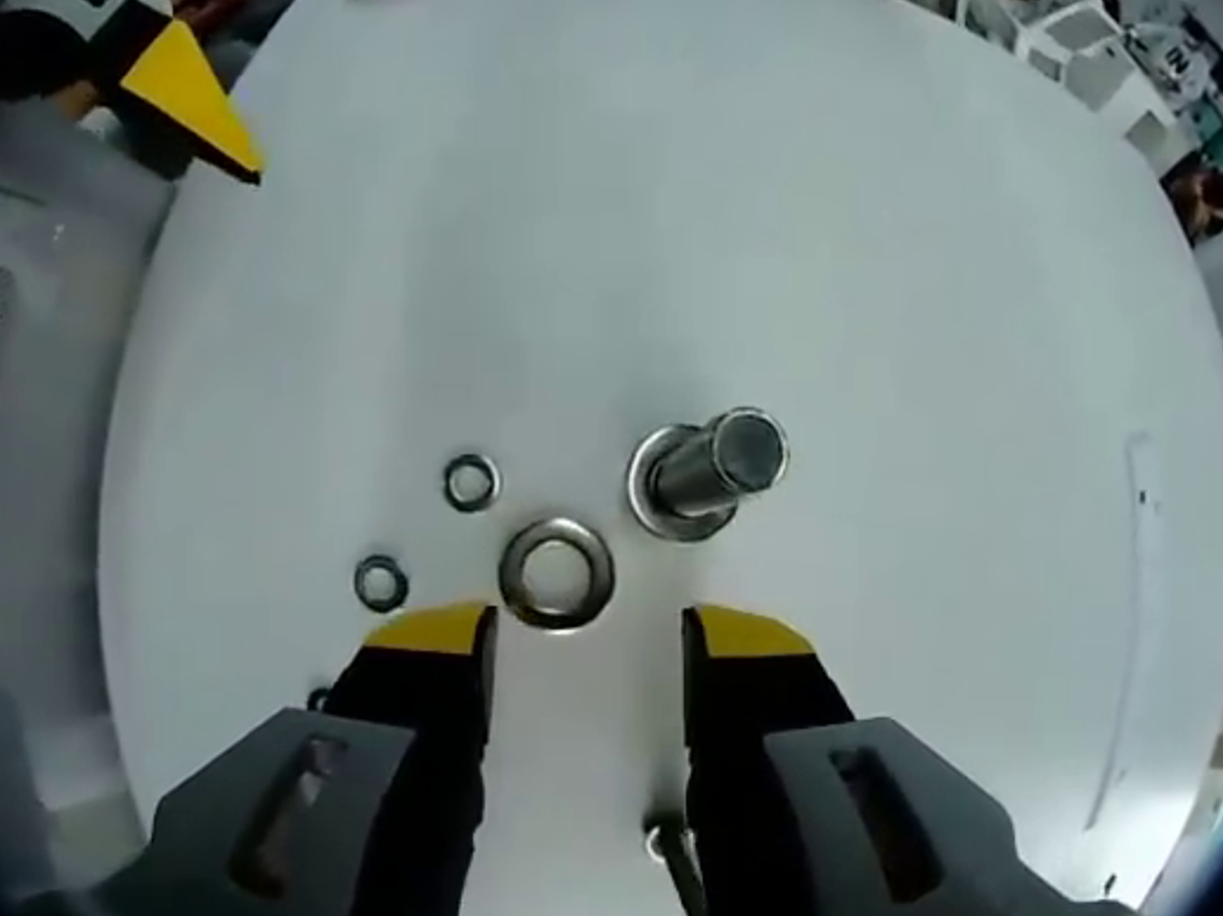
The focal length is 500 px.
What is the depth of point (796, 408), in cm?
16.4
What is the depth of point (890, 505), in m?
0.154
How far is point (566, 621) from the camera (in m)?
0.141
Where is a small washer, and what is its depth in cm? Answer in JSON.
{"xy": [559, 531], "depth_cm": 15.0}
